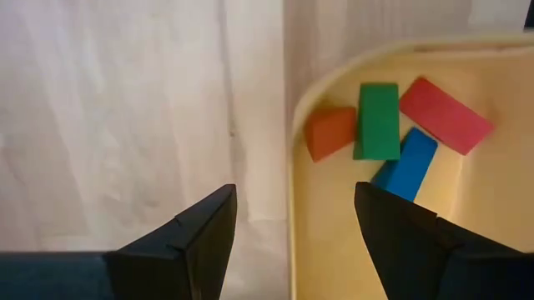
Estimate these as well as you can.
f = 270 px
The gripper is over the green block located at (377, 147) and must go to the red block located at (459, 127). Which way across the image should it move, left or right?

right

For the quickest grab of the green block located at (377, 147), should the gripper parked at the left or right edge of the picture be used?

right

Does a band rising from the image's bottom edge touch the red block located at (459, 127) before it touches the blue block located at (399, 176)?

no

